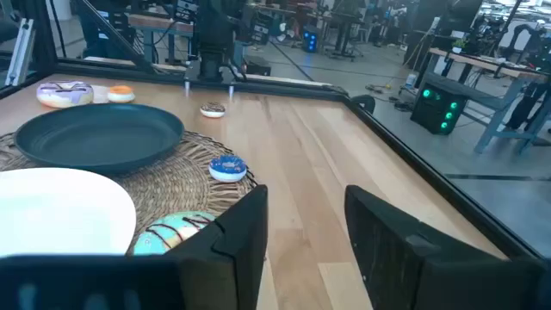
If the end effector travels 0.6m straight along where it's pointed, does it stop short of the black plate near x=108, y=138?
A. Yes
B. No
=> B
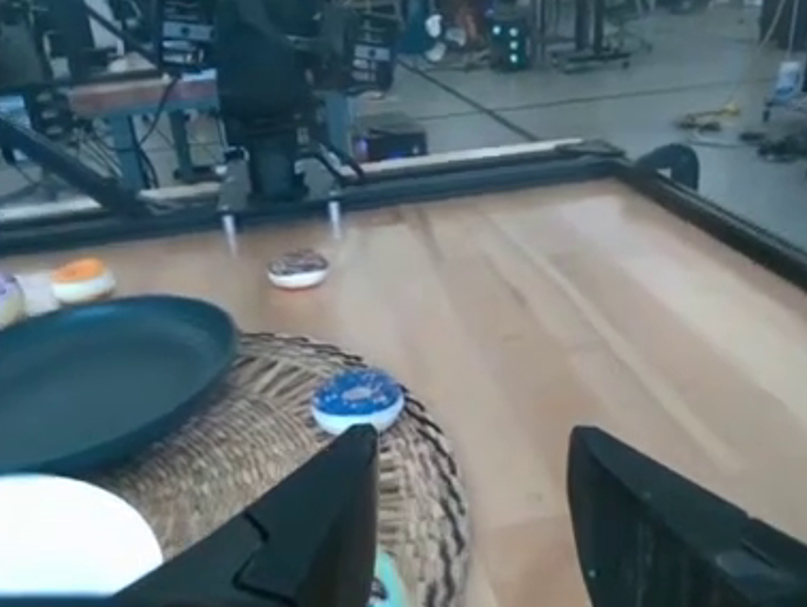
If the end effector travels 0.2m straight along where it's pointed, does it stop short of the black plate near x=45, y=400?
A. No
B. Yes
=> B
